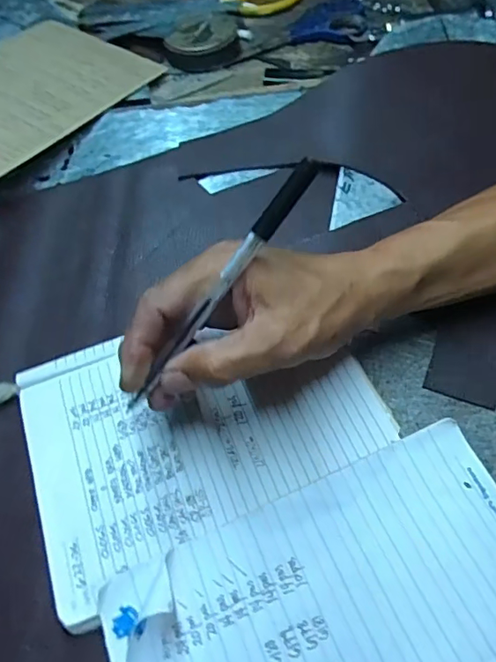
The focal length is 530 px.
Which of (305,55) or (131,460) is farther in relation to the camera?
(305,55)

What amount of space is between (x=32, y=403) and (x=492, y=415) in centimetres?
27.6

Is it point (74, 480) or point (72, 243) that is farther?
point (72, 243)

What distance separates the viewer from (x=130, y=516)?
0.932 ft

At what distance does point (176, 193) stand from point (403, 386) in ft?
0.770

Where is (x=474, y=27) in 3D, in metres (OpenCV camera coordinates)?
(0.200, -0.268, 0.457)

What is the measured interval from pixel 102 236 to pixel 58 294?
57 millimetres

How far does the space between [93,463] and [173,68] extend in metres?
0.418

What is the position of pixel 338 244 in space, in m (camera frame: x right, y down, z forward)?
(0.067, -0.064, 0.385)

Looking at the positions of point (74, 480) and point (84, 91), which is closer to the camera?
point (74, 480)

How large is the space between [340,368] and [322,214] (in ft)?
0.486

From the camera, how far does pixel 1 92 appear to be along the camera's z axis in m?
0.468

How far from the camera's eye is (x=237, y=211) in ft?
1.364

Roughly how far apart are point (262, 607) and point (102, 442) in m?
0.126

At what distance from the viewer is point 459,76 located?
17.76 inches

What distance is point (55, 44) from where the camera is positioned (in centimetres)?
52.4

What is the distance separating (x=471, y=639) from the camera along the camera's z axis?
239 millimetres

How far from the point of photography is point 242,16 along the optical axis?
58.3 centimetres

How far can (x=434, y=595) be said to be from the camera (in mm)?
251

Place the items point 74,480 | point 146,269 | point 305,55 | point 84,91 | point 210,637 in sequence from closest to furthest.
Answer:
point 210,637
point 74,480
point 146,269
point 84,91
point 305,55

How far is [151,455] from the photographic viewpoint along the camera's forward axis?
30.1 cm

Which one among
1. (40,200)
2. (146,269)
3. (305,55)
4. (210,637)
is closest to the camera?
(210,637)

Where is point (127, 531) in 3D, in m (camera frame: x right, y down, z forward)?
(-0.064, 0.106, 0.280)
